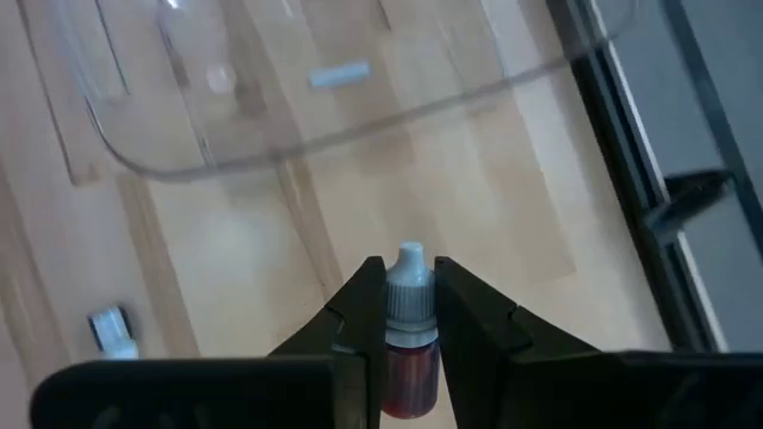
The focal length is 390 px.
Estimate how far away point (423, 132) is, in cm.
27.7
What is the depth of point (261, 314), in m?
0.253
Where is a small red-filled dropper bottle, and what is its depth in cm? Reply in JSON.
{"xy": [409, 400], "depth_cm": 10.5}
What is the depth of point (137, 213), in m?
0.249
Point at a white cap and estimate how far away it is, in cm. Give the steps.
Location: (411, 322)
Opposite edges: (411, 242), (411, 347)
Apparent span = 347 - 242 = 105 px
Actual span ~ 2.7 cm
Depth = focal length * actual span / apparent span = 390 * 2.7 / 105 = 10.0 cm
